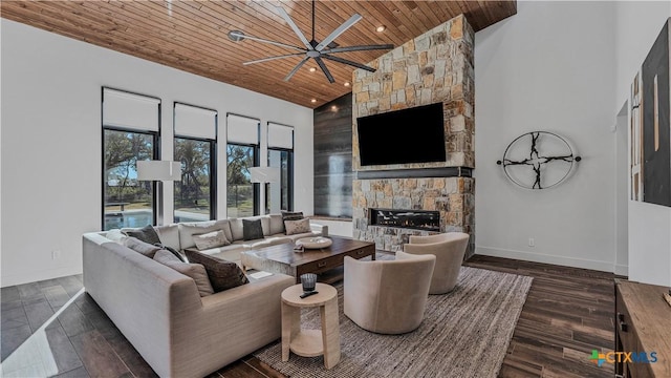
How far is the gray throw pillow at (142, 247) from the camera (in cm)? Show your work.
Edge pixels: (123, 240), (156, 253)
True span ~ 31.0 cm
Span in pixels = sqrt((156 - 123)**2 + (253 - 240)**2) = 35 px
Focal length ~ 310 px
Distance = focal length * true span / span in pixels = 310 * 31.0 / 35 = 274.6 cm
